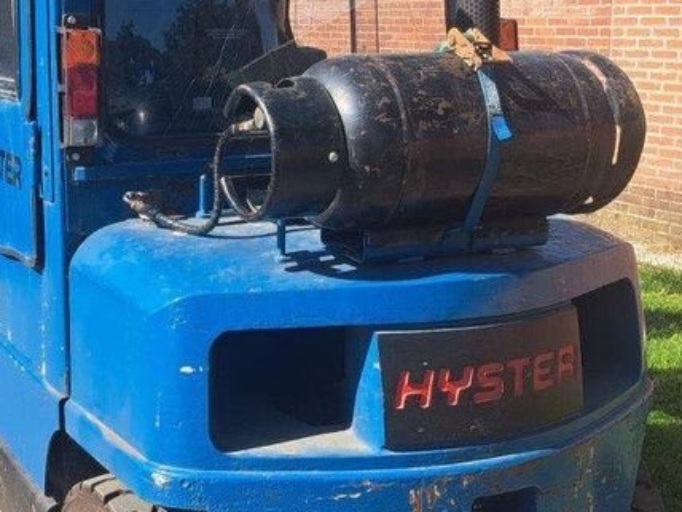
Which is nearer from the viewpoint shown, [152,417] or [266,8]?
[152,417]

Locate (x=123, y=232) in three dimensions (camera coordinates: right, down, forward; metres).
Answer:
(-0.55, -0.06, 2.89)

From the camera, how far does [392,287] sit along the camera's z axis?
2.53 meters

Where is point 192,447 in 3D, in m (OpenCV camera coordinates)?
(-0.32, 0.41, 2.49)

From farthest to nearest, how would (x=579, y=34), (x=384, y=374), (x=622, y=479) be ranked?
1. (x=579, y=34)
2. (x=622, y=479)
3. (x=384, y=374)

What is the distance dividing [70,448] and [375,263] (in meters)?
1.10

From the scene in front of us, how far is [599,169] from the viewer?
106 inches

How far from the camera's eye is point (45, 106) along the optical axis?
296 cm

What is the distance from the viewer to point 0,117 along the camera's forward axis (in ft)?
10.9

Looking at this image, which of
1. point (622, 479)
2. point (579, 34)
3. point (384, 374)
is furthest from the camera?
point (579, 34)

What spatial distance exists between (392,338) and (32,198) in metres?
1.14

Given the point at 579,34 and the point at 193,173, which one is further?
the point at 579,34

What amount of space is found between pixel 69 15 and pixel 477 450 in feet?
4.73

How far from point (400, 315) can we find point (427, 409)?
0.21m

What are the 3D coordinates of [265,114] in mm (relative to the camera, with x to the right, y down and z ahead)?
(-158, -294, 2397)

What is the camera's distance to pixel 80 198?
297cm

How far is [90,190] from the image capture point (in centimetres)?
298

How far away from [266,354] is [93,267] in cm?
51

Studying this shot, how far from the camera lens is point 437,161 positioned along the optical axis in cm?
245

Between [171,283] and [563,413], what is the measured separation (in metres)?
0.95

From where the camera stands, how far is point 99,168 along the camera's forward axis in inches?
117

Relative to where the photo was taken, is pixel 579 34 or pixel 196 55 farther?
pixel 579 34

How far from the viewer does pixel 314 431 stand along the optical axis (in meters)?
2.66
